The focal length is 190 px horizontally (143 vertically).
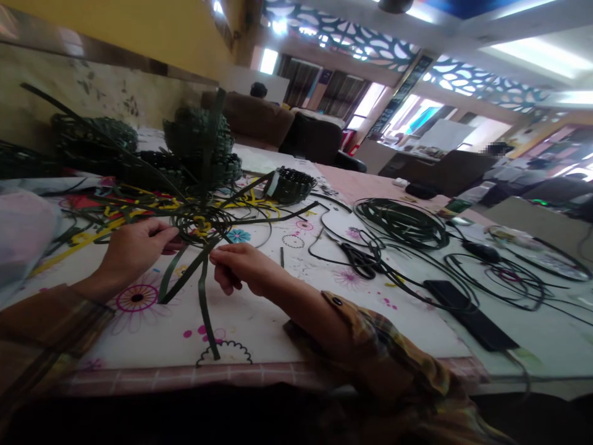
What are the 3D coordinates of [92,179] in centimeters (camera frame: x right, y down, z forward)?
(-47.2, -13.5, 36.7)

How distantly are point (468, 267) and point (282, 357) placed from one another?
663 millimetres

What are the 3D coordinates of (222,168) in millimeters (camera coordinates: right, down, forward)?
(-214, -206, 530)

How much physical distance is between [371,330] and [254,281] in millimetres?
153

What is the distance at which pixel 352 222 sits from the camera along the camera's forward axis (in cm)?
67.1

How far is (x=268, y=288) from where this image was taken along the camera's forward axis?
231mm

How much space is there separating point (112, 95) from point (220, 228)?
88.9 centimetres

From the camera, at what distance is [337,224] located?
0.620m

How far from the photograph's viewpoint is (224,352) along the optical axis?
0.736 feet

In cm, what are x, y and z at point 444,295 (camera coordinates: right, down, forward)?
(31.3, 21.2, 48.3)

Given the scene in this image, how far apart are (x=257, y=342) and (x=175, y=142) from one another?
57.3 cm

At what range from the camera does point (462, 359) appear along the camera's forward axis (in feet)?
1.191

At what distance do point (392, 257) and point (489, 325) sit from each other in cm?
22.2

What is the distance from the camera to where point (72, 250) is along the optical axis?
251mm

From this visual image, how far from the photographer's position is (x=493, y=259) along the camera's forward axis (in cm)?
76.2

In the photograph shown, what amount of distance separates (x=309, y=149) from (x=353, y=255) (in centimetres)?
150.2

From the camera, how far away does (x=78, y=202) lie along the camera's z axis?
33.4 centimetres

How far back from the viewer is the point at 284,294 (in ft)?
0.765
